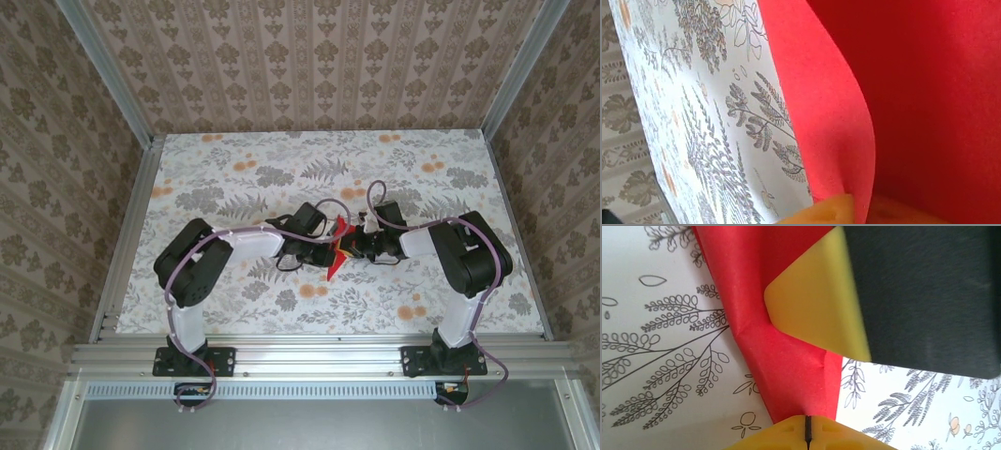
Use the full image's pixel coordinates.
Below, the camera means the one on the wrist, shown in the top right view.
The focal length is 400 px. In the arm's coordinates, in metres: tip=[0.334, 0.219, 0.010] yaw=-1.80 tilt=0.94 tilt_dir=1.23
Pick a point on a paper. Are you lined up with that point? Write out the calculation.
Paper: pixel (984, 0)
Where the gripper would land if lowered vertically: (874, 205)
Gap right in the picture ~ 0.027 m
Gap up in the picture ~ 0.055 m
Picture right, in the arm's axes = (cos(yaw), sin(yaw)) = (cos(-1.80), sin(-1.80)) = (-0.227, -0.974)
Picture up, in the arm's axes = (-sin(yaw), cos(yaw)) = (0.974, -0.227)
Move = gap right * picture right + gap up * picture up = 0.027 * (-0.227, -0.974) + 0.055 * (0.974, -0.227) = (0.047, -0.039) m
Goal = tip + move = (0.334, 0.219) + (0.047, -0.039) = (0.381, 0.180) m
Length of the move = sqrt(0.047**2 + (-0.039)**2) = 0.061 m
Lined up (within 0.02 m)? 0.061 >= 0.02, so no
